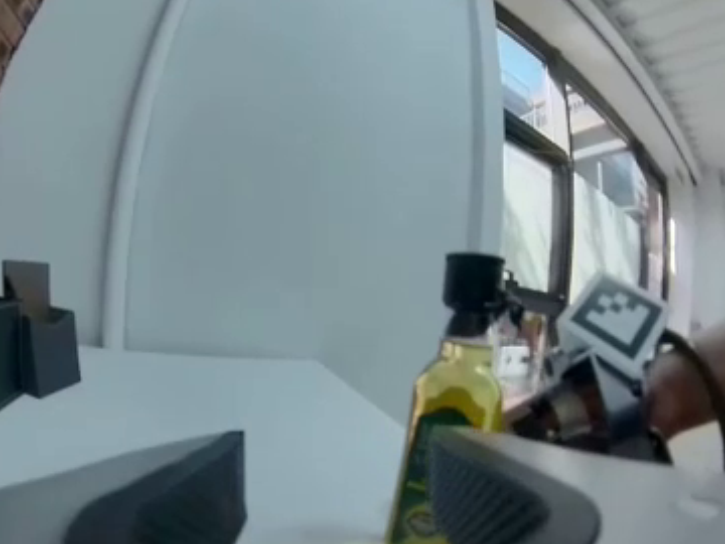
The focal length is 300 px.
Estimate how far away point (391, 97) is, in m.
0.711
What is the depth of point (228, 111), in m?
0.589
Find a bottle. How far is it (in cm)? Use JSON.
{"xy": [458, 389], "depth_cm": 14.5}
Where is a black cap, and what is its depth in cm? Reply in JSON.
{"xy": [476, 279], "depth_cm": 15.3}
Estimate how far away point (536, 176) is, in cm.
131.8
